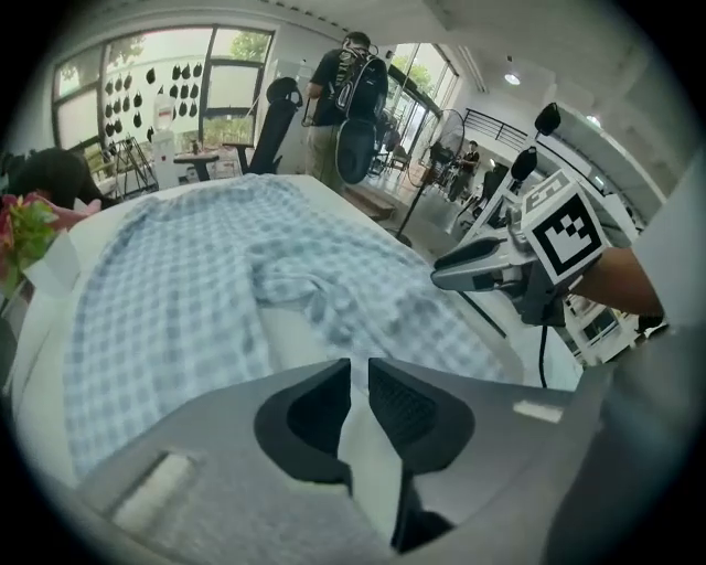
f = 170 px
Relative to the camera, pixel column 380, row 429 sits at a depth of 9.7 cm.
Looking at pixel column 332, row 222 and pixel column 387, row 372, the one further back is pixel column 332, row 222.
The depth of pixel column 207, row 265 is 14.9 cm.
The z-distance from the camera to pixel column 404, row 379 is 7.8 cm.
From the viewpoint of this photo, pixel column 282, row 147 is 215.7 cm away.
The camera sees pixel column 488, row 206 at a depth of 102.2 cm.
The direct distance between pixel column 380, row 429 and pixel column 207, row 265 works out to 22.8 cm.
